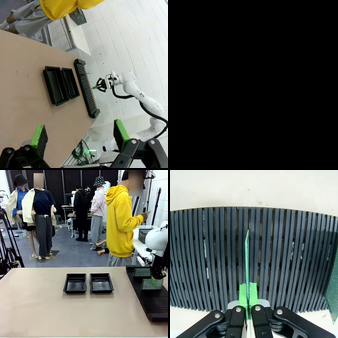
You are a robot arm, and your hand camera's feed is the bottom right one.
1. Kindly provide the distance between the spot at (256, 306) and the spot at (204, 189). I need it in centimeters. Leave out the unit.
17.5
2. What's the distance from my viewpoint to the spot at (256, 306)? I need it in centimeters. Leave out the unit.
10.6
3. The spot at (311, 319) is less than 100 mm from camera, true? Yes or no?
No
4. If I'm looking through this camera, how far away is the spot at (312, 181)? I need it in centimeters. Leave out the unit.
17.3
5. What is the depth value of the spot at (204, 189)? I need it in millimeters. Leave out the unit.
176
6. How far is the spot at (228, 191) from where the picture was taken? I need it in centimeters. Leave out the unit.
17.8
